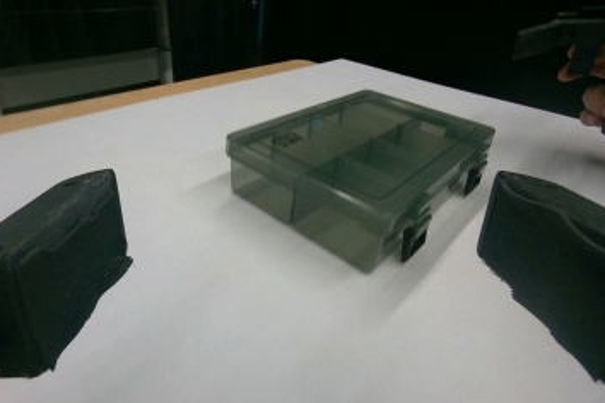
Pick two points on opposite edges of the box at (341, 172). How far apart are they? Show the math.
Actual size ~ 17.3 cm
Edges: (226, 138), (444, 204)
Apparent size = sqrt((444 - 226)**2 + (204 - 138)**2) = 228 px
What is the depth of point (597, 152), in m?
0.415
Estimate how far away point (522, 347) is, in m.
0.188
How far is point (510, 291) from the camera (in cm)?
22.2
